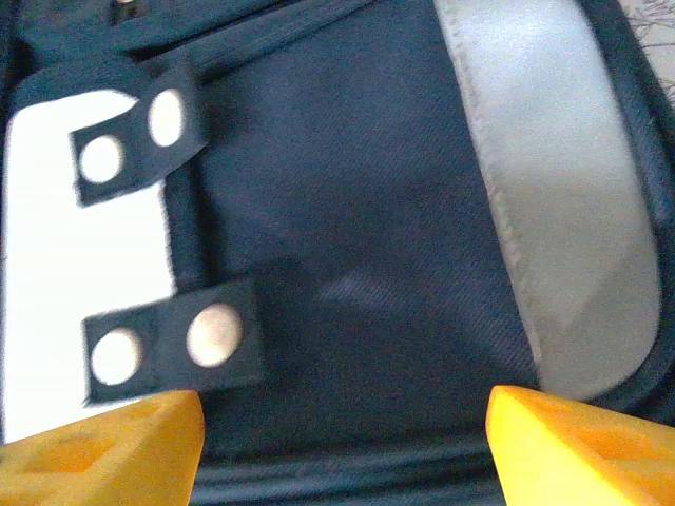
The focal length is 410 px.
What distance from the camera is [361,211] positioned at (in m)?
0.12

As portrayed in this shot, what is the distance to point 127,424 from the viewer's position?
0.242 feet

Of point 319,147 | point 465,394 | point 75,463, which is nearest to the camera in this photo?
point 75,463

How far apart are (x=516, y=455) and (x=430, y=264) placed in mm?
50

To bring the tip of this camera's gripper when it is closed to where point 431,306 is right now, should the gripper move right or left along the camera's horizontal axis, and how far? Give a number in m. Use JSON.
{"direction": "right", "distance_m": 0.023}

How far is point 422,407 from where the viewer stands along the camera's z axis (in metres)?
0.10

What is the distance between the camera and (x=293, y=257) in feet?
0.40

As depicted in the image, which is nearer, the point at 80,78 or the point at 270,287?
the point at 270,287

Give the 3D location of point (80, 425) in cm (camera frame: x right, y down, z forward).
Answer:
(-4.7, 3.1, 7.4)

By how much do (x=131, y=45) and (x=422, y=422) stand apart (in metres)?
0.16

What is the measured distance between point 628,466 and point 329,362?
69 millimetres

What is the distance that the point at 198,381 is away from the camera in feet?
0.35

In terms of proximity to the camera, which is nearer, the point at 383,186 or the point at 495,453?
the point at 495,453

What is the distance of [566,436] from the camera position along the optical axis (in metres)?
0.07

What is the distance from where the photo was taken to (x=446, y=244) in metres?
0.11

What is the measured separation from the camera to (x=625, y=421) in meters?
0.07

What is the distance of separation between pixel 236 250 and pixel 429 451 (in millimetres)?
77

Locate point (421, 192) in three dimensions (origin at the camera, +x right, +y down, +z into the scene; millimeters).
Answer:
(23, -17, 117)

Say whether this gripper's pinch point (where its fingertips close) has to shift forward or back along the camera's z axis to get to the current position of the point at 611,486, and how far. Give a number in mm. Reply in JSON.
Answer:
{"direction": "back", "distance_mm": 38}

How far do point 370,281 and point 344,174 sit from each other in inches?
1.31

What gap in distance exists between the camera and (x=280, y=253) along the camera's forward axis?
122 millimetres

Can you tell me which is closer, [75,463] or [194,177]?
[75,463]

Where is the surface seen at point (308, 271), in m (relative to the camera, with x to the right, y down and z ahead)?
(-0.009, 0.005, 0.119)

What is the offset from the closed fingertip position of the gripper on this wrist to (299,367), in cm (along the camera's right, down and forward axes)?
(-1.3, -0.4, 1.9)

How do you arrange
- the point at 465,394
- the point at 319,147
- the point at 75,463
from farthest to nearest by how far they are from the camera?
the point at 319,147, the point at 465,394, the point at 75,463

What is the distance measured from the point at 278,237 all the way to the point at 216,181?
29 mm

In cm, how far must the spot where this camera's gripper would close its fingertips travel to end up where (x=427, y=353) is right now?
2.7
